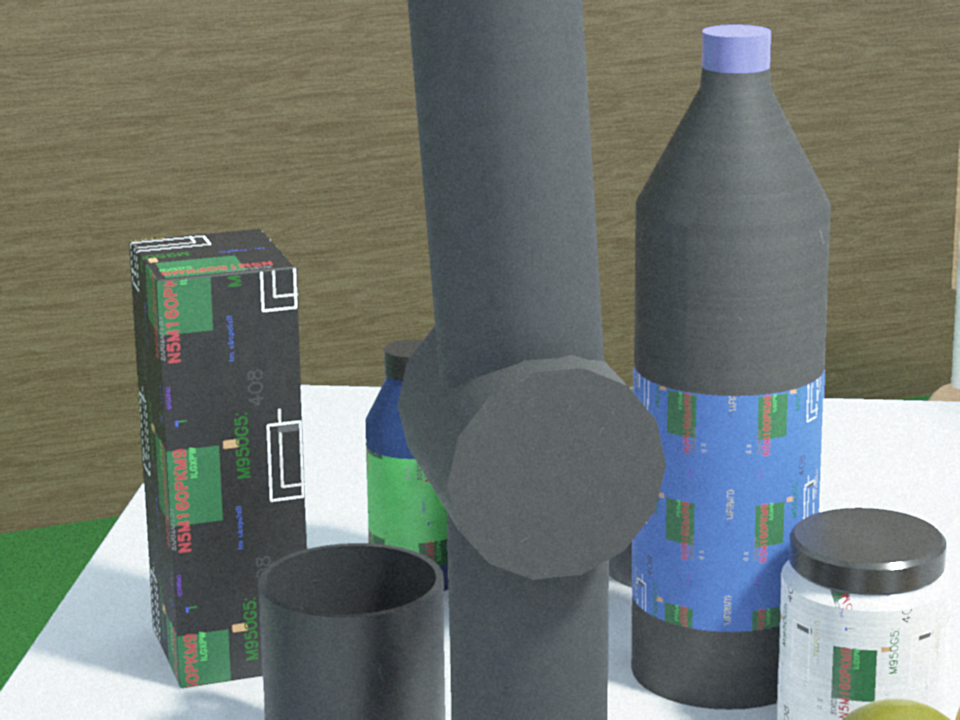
distance camera to the bottle at (727, 380) - 103.4 cm
lens-to-jar at (862, 613) distance - 100.1 cm
farther object (the mug at (353, 648) | the spot at pixel (73, 525)) - The spot at pixel (73, 525)
camera proximity the spot at pixel (684, 381) vs the spot at pixel (390, 88) - The spot at pixel (684, 381)
